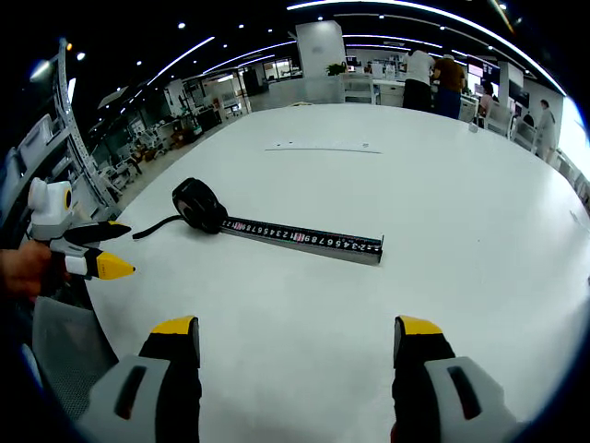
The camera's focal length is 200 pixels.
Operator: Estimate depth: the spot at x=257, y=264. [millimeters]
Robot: about 243 mm
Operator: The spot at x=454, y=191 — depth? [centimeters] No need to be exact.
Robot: about 28 cm
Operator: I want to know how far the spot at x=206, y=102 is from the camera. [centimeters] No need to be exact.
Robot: about 448 cm
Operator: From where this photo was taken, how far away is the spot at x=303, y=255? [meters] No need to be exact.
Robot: about 0.24 m
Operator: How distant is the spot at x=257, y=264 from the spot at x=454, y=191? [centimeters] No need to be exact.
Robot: about 37 cm
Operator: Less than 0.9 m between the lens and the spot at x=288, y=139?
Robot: yes
